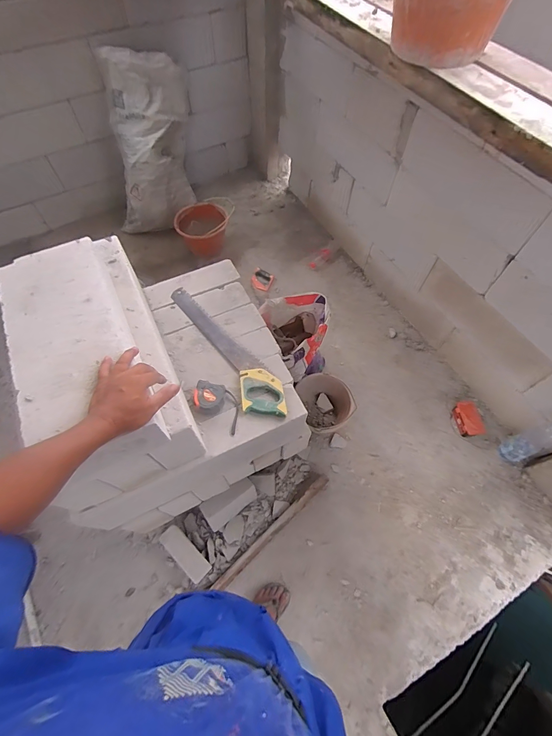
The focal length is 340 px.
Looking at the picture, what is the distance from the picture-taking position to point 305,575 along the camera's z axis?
121.5 cm

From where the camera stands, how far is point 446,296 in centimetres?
146.7

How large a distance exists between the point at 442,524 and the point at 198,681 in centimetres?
130.8

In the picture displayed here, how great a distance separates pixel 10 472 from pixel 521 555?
1.608 m

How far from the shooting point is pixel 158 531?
1.254m

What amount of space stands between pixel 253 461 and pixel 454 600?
873 mm

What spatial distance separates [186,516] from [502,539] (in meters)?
1.200

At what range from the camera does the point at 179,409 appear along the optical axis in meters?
0.668

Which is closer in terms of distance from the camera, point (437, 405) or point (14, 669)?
point (14, 669)

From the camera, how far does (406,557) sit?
1250 millimetres

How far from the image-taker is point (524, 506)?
1.332 m

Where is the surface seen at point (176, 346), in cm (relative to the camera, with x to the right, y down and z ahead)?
(-28.8, -6.3, 98.4)

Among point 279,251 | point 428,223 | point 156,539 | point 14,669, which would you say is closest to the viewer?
point 14,669

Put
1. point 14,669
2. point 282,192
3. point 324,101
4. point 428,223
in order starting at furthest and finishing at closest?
point 282,192 > point 324,101 > point 428,223 > point 14,669

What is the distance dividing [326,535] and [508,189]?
1331mm

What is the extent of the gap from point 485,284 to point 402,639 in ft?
4.172

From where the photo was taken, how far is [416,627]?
113.5 centimetres

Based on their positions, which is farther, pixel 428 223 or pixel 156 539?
pixel 428 223

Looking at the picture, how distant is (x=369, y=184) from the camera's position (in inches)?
62.74

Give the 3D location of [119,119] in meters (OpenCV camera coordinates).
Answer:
(-0.740, -1.172, 1.601)

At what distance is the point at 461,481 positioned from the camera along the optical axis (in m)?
1.387

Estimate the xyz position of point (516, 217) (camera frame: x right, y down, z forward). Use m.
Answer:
(0.767, -0.481, 1.081)

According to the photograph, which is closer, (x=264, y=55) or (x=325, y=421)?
(x=325, y=421)
